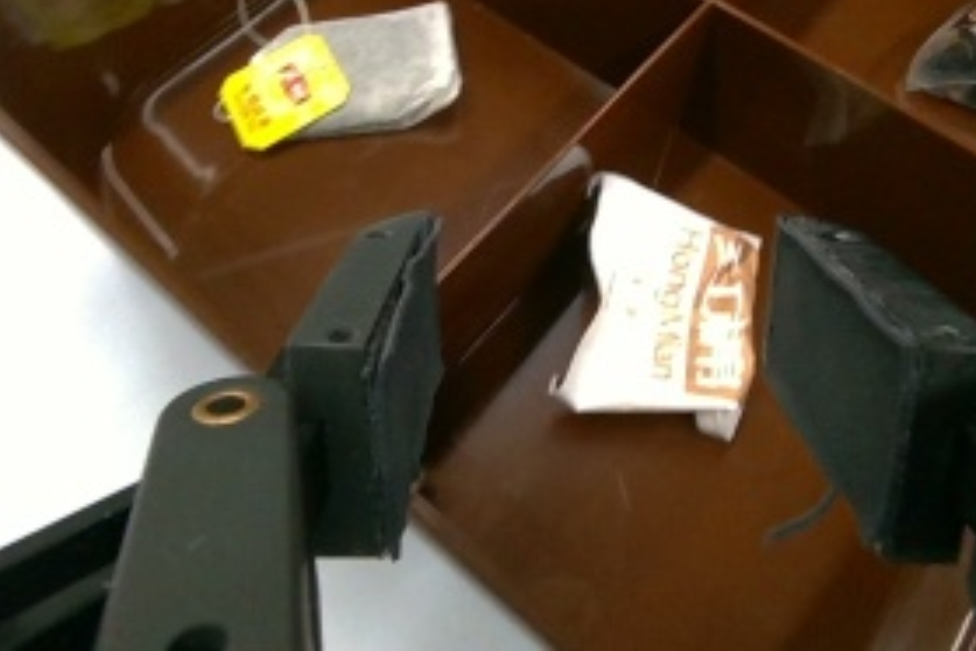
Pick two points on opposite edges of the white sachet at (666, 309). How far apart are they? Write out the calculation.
True size ≈ 4.9 cm
Edges: (646, 412), (688, 206)
Apparent size = √((688 - 646)² + (412 - 206)²) = 210 px
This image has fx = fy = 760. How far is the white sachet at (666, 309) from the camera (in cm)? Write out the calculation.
Distance from the camera = focal length · true size / apparent size = 760 · 4.9 / 210 = 17.7 cm
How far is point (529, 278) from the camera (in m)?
0.179
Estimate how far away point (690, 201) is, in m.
0.203
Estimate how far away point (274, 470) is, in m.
0.061
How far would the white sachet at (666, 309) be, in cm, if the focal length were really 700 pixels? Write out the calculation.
Distance from the camera = focal length · true size / apparent size = 700 · 4.9 / 210 = 16.3 cm
